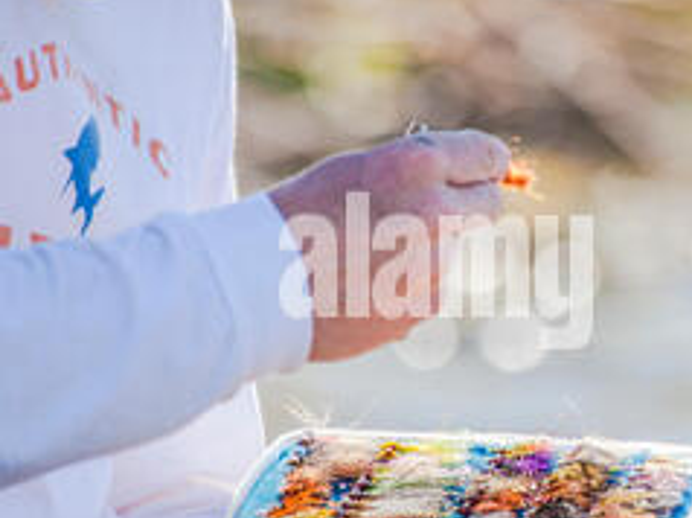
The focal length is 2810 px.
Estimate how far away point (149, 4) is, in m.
1.557
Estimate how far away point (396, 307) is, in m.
1.270
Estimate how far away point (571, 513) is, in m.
1.377
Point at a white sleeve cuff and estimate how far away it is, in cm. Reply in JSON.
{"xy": [260, 283], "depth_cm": 121.7}
